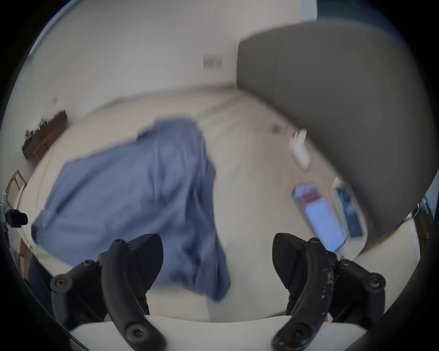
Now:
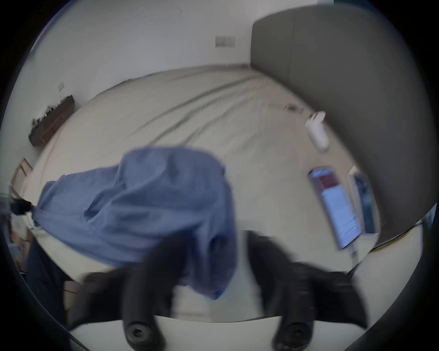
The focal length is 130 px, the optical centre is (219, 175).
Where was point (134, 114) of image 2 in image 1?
[127, 136]
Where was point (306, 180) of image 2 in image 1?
[289, 198]
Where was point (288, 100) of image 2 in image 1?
[273, 120]
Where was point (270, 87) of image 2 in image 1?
[256, 107]
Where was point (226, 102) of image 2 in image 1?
[214, 125]
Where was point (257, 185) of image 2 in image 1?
[244, 206]
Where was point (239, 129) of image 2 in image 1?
[227, 154]
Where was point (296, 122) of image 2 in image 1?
[280, 142]
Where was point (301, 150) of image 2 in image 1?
[285, 170]
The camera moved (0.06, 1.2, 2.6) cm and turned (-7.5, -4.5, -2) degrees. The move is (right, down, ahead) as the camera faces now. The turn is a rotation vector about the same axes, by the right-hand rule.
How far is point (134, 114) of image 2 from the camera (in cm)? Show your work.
Same point in image 1: (127, 136)
Lens distortion: too large to triangulate
Depth by eye: about 36.7 cm
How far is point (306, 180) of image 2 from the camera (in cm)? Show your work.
Same point in image 1: (289, 198)
Lens distortion: too large to triangulate
Depth by eye: about 22.6 cm
